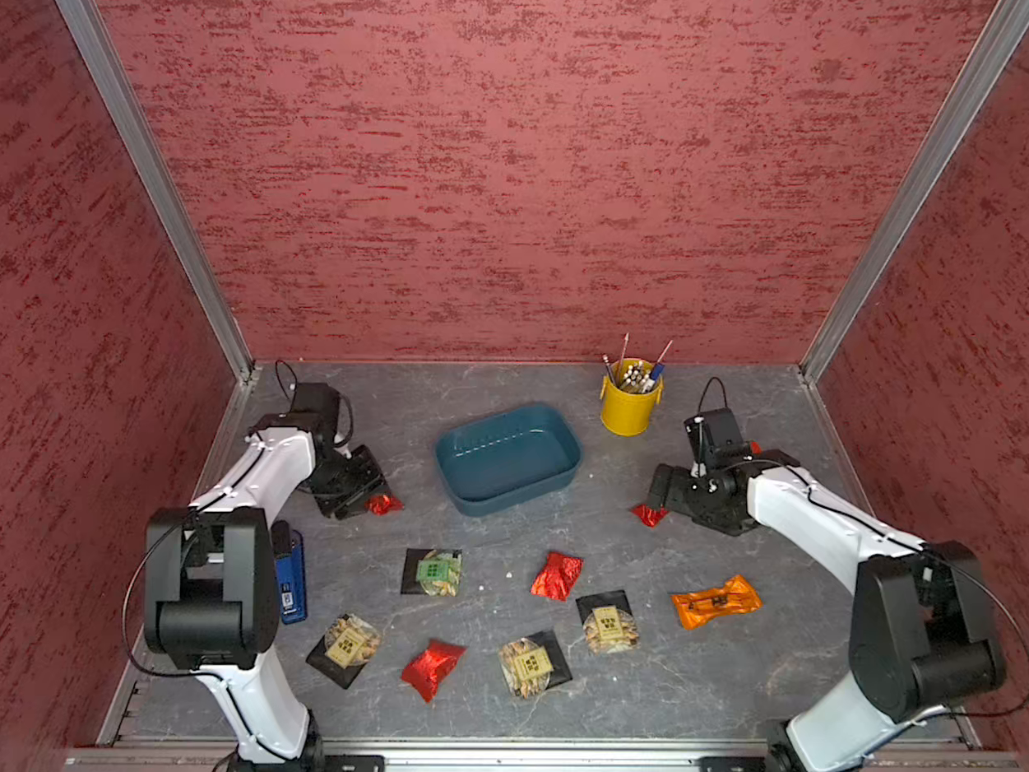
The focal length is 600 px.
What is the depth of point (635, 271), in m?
1.087
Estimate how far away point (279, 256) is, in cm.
107.1
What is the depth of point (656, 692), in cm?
83.5
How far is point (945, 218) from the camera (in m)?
0.910
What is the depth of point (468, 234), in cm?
102.5
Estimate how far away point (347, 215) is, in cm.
100.0
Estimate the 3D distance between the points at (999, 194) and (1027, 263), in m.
0.114
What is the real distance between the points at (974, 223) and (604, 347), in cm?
61.8
